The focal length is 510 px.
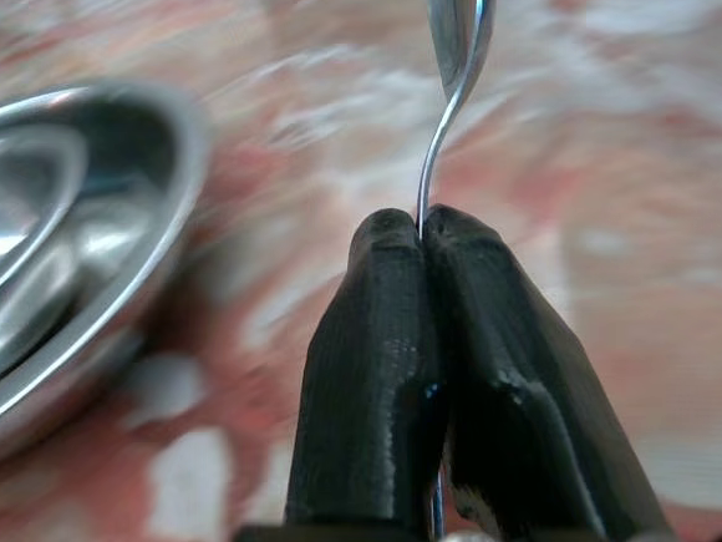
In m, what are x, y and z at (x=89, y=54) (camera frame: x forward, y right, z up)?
(0.342, -0.193, 0.153)

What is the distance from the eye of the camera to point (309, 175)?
190mm

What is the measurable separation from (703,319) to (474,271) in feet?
0.264

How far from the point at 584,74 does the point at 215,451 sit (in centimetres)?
19.0

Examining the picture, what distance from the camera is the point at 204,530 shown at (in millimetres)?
108

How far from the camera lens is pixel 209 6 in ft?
1.183

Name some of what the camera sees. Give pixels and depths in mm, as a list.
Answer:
- spoon (453, 39): 119 mm

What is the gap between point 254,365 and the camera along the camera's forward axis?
0.134m

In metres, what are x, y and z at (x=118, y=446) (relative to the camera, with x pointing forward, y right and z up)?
(0.126, -0.062, -0.045)

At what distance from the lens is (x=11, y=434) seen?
0.103m

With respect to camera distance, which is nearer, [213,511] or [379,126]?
[213,511]

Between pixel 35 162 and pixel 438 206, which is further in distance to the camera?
pixel 35 162

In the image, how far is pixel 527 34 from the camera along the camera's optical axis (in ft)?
0.747

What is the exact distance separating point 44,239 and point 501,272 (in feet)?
0.437

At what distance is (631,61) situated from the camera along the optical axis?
0.644 ft

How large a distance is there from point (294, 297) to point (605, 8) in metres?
0.203

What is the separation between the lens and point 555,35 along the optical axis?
222mm

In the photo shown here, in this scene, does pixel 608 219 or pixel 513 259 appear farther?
pixel 608 219
